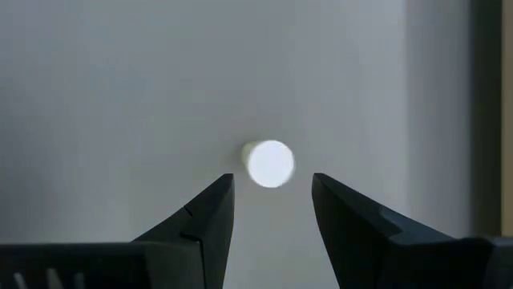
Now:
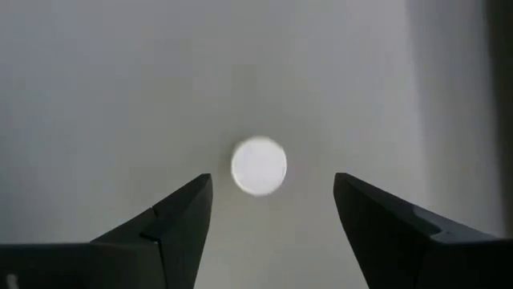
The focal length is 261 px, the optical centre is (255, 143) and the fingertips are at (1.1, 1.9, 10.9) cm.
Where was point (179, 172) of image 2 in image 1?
[190, 165]
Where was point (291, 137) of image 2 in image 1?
[295, 138]
